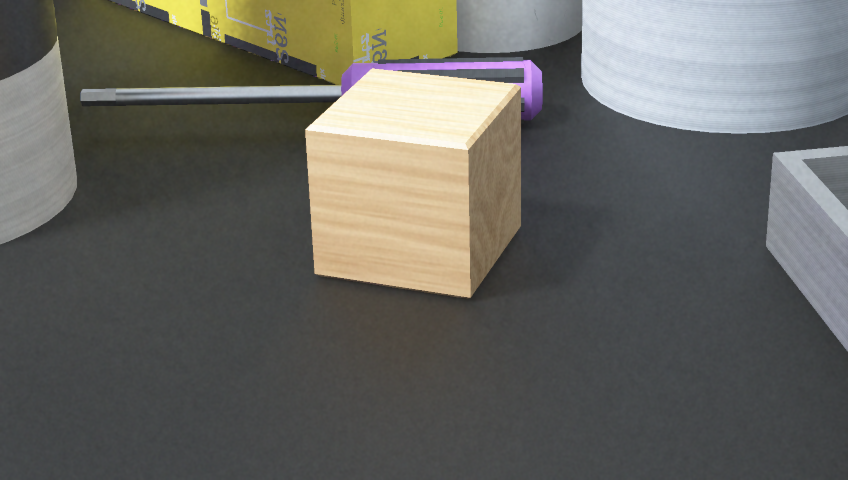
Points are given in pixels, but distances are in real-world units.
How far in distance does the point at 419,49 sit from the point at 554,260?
13.0cm

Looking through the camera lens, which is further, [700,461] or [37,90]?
[37,90]

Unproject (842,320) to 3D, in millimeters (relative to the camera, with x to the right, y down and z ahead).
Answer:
(87, 17, 334)

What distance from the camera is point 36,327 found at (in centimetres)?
35.1

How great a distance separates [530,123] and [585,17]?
3.8cm

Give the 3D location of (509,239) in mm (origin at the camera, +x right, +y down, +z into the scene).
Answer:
(20, 0, 379)

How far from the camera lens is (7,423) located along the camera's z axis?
1.040ft

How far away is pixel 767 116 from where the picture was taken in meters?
0.43

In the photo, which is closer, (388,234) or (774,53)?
(388,234)

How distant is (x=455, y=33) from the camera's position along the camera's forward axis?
1.612 ft

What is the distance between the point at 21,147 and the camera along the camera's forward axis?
0.38 meters

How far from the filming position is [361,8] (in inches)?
18.12

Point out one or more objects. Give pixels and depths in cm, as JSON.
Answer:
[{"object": "block", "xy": [415, 181], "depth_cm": 34.7}]

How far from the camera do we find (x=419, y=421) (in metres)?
0.31

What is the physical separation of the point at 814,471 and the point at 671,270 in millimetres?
81

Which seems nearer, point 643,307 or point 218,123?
point 643,307

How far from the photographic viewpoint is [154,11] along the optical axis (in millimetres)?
532

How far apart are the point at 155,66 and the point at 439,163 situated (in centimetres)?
17.7
